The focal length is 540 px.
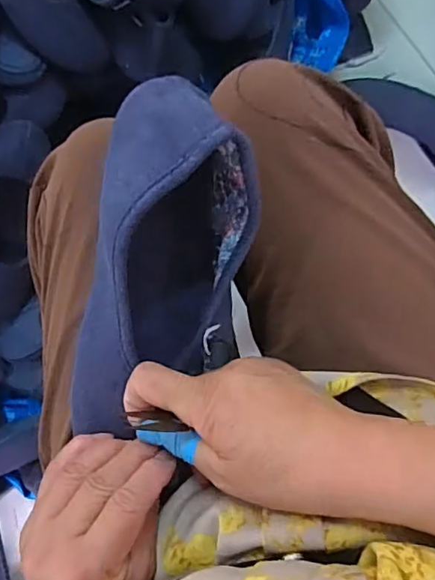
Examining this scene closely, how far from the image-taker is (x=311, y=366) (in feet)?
1.219

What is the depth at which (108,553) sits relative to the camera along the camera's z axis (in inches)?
10.07

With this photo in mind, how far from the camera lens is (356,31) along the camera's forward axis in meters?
0.850

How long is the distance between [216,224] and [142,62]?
417 mm

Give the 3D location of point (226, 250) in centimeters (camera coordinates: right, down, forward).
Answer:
(0.3, -2.2, 33.3)

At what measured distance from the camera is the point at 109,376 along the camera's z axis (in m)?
0.314

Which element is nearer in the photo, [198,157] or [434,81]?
[198,157]

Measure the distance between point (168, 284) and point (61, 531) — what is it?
6.26 inches

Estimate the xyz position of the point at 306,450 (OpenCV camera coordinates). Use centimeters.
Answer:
(4.1, 7.8, 25.7)

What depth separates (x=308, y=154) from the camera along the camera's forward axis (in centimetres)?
36.5

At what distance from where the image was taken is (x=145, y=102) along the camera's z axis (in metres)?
0.308

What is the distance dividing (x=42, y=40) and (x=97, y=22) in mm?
70

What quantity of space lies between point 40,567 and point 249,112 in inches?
11.97

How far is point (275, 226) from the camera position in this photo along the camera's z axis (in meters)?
0.368

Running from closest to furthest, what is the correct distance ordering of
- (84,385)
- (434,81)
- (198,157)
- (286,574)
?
(286,574) < (198,157) < (84,385) < (434,81)

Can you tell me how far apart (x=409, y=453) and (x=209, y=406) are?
0.309 feet

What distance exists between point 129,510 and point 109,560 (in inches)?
1.03

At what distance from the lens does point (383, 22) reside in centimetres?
89.0

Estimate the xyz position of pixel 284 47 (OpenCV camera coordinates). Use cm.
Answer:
(8.6, -33.7, 81.4)

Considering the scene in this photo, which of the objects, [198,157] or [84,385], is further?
[84,385]

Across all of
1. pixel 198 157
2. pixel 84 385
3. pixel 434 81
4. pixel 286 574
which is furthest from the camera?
pixel 434 81

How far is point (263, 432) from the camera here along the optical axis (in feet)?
0.860

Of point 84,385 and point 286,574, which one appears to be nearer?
point 286,574
